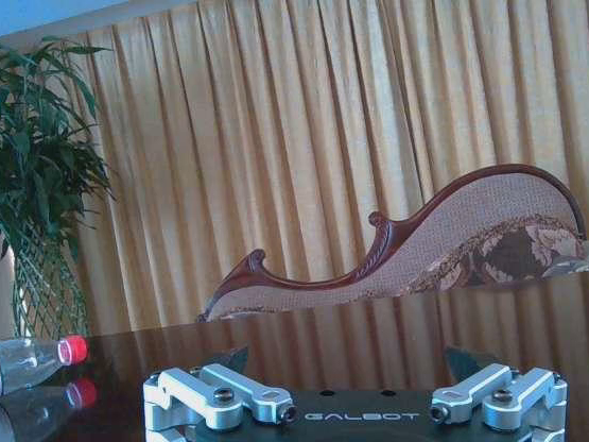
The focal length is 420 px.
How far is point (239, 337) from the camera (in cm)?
53.4
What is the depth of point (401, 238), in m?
1.82
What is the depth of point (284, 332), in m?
0.52
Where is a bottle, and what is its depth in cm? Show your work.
Position in the image: (24, 361)
Opposite edges: (32, 338), (42, 381)
Apparent size = sqrt((42 - 32)**2 + (381 - 338)**2) = 44 px
Real size ~ 4.8 cm
Distance from the camera = focal length * real size / apparent size = 420 * 4.8 / 44 = 45.8 cm
